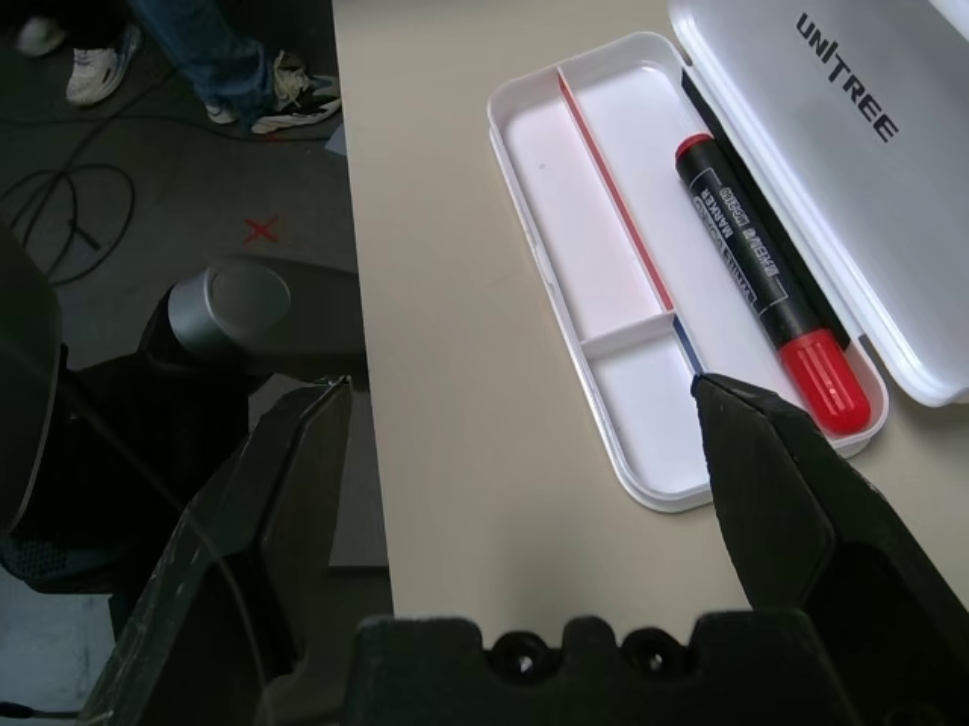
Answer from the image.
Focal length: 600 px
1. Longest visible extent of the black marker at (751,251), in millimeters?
~123 mm.
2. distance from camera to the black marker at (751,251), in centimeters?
~20.7 cm.
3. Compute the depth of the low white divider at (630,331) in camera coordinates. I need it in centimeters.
~21.1 cm.
